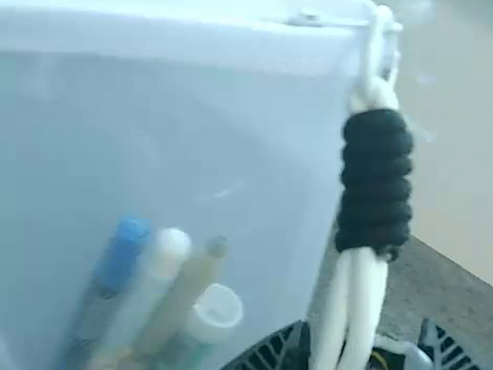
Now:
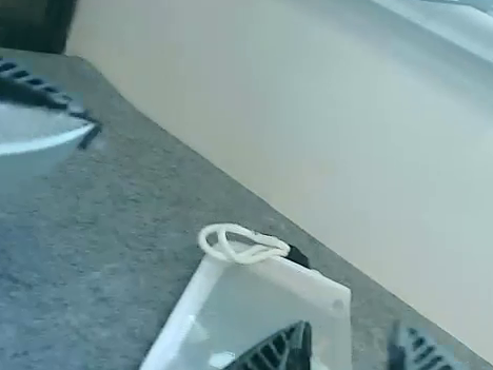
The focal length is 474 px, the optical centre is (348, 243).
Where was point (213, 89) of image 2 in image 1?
out of view
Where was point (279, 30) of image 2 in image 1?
out of view
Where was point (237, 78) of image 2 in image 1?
out of view
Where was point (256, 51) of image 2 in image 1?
out of view
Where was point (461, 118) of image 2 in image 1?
out of view
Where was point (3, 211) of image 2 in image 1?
out of view
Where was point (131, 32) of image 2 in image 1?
out of view
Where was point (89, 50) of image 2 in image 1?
out of view
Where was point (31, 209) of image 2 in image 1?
out of view
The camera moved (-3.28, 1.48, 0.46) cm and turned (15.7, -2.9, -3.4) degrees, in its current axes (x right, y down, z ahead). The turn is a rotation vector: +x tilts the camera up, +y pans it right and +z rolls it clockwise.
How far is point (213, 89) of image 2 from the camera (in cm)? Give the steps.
Same point in image 1: out of view, so can't triangulate
Depth ≈ 52.2 cm
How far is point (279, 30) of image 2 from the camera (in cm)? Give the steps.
Same point in image 1: out of view, so can't triangulate
Depth ≈ 47.2 cm
